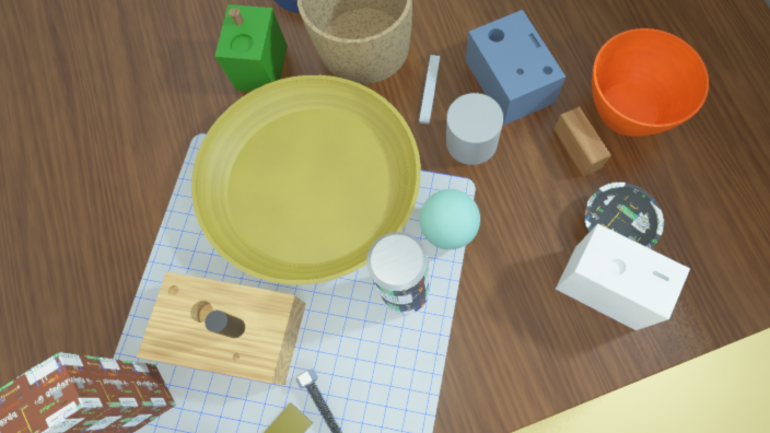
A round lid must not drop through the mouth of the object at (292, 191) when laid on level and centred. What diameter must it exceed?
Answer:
25 centimetres.
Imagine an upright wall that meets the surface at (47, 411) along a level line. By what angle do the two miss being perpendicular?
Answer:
0°.
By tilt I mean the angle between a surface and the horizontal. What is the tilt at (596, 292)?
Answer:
90°.
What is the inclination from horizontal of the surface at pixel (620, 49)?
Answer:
72°.
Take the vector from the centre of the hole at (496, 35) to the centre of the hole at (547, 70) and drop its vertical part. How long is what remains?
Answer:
8 centimetres.
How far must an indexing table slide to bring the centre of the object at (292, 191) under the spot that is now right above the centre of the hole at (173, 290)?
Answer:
19 centimetres.
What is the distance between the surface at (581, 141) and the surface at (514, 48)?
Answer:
14 centimetres.
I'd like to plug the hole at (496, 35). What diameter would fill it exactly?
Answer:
2 centimetres.
